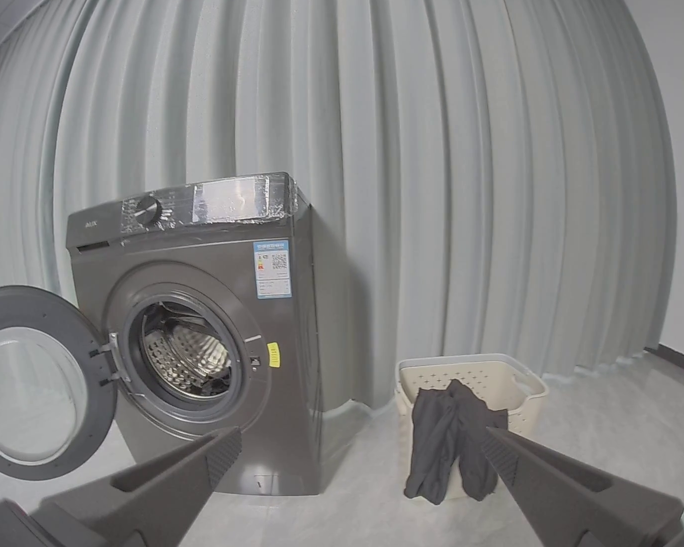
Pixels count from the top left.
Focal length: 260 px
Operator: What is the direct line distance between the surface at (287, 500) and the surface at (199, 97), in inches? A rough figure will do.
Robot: 57in
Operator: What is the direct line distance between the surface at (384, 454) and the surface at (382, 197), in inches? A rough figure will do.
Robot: 36in
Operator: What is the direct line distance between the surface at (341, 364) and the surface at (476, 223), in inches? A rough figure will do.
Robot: 31in
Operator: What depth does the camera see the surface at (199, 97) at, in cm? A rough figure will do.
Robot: 87cm
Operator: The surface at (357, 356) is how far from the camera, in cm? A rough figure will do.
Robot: 103cm
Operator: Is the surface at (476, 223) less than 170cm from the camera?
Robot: yes
